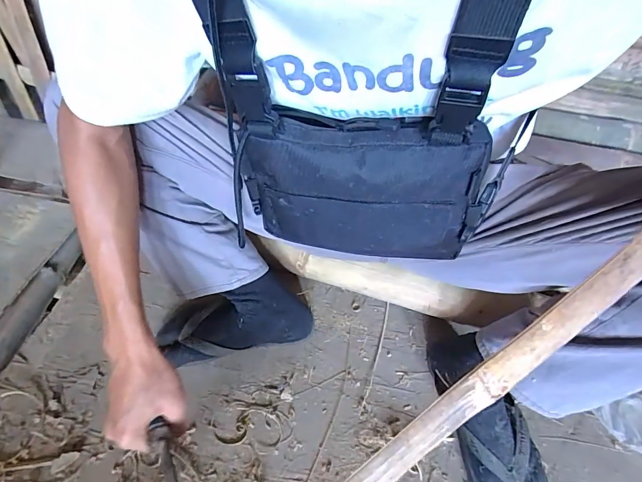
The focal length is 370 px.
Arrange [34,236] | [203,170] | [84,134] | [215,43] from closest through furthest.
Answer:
[215,43]
[84,134]
[203,170]
[34,236]

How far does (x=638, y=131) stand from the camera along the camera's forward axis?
0.82 m

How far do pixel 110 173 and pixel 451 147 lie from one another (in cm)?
33.1

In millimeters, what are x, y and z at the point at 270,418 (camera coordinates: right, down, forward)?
(-73, 255, 538)

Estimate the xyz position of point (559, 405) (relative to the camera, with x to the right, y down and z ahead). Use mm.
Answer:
(284, 195, 445)

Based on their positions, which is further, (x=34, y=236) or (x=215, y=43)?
(x=34, y=236)

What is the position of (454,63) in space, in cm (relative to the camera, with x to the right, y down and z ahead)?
(9.0, -12.0, 25.1)

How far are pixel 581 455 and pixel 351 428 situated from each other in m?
0.32

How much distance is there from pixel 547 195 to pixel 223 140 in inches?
15.31

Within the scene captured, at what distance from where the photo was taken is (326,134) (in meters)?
0.35

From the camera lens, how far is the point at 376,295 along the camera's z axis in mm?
617

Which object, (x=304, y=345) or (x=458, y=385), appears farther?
(x=304, y=345)

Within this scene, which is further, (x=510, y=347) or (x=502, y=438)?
(x=502, y=438)

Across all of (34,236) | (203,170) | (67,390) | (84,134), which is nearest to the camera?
(84,134)

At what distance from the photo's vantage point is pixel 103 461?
49.8 centimetres

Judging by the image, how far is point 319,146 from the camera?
1.127ft

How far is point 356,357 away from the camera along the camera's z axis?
60.0 cm

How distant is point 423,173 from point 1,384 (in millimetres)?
662

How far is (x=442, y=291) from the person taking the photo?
23.12 inches

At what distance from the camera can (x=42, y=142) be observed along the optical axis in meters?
0.90

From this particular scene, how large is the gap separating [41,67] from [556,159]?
1.21m

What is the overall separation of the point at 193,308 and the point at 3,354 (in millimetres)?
321

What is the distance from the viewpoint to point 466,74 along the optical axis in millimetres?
254
